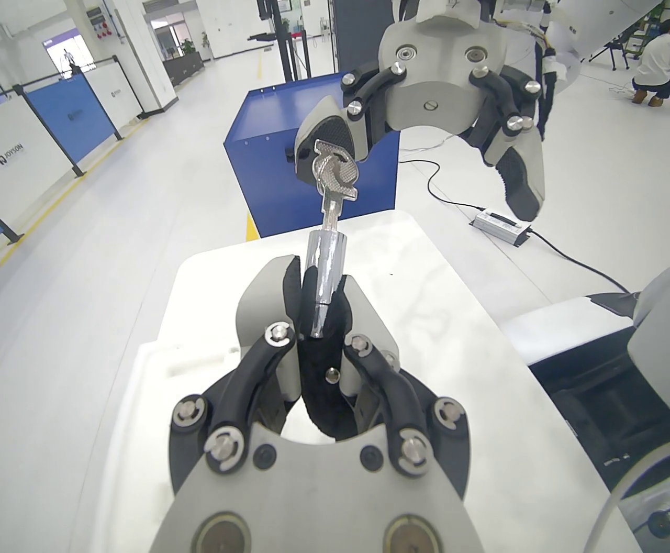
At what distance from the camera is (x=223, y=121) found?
12.174 feet

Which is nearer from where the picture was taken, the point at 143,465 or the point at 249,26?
the point at 143,465

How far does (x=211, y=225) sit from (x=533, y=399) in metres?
1.973

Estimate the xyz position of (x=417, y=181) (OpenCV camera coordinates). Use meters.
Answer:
(0.741, -0.765, 1.905)

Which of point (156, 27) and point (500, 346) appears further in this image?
point (156, 27)

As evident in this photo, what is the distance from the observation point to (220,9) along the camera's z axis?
15.814ft

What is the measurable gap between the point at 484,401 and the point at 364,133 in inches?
14.33

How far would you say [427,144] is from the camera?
2.277 metres

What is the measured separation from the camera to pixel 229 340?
1.376 feet

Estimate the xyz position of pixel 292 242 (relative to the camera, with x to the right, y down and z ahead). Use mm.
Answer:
(-71, -97, 629)

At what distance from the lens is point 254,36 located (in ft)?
6.903

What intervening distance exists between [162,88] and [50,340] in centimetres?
572.0

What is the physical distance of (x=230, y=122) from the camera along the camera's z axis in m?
3.622

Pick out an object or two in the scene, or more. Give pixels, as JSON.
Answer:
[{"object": "key", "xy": [337, 178]}]

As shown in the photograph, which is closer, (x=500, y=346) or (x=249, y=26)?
(x=500, y=346)

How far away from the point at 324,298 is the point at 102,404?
1.433 m

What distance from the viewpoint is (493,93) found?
0.126 m

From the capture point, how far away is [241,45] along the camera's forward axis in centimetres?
539.3
